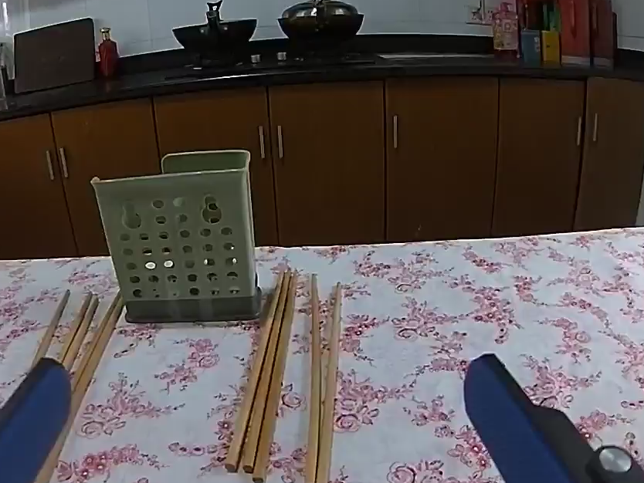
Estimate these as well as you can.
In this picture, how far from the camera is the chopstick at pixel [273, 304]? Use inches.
Looks like 17.3 in.
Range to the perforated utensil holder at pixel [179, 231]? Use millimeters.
395 mm or so.
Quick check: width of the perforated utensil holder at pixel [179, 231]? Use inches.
5.1 in or so.
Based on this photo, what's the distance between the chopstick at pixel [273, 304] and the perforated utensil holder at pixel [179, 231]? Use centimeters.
Estimated: 11.4 cm.
